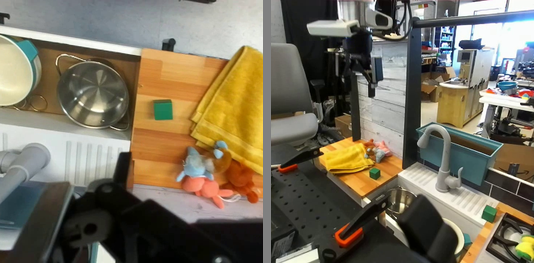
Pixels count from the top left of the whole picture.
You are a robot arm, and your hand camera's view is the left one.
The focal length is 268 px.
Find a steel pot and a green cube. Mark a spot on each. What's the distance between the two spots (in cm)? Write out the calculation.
Steel pot: at (93, 93), depth ≈ 51.3 cm
Green cube: at (163, 110), depth ≈ 45.2 cm
Gap in the image plane ≈ 13.9 cm
Depth gap = 51.3 - 45.2 = 6.1 cm
Distance = √(gap in the image plane² + depth gap²) = √(13.9² + 6.1²) = 15.2 cm
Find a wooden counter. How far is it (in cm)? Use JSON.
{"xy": [162, 146], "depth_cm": 48.5}
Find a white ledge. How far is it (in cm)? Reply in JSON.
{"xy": [60, 149], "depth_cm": 48.0}
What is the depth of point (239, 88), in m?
0.445
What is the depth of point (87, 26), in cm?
95.3
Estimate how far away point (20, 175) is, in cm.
40.4
